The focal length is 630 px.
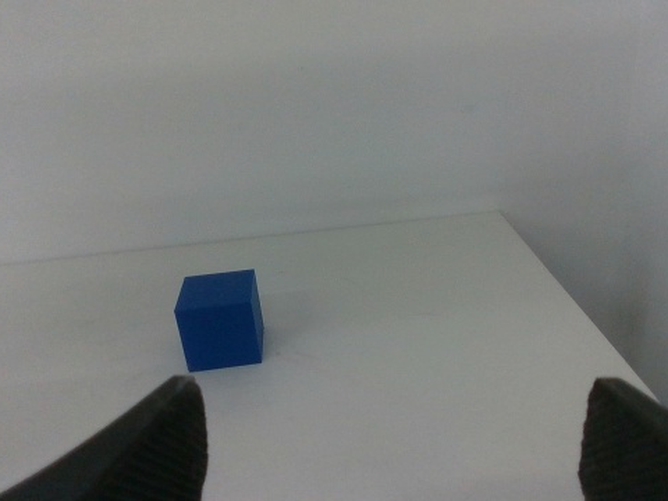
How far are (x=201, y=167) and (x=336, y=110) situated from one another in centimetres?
14.7

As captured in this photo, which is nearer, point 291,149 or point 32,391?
point 32,391

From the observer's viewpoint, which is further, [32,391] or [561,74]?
[561,74]

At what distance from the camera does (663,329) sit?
62.8 centimetres

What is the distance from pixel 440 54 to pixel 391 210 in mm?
166

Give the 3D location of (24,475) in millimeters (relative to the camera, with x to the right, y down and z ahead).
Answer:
(-179, 130, 371)

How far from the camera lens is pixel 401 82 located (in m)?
0.61

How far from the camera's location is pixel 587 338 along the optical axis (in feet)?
1.47

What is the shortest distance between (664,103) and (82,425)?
0.56 metres

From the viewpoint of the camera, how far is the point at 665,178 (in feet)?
1.94

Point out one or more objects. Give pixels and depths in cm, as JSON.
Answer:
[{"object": "blue cube", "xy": [220, 320], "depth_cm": 43.6}]

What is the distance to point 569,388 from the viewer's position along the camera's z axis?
1.305ft

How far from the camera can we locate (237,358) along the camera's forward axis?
0.45 metres

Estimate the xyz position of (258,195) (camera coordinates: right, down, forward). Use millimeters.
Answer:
(-79, -57, 655)

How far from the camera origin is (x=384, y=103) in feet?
2.04

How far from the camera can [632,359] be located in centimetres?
69.8

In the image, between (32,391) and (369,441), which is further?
(32,391)

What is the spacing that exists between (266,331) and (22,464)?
0.609ft
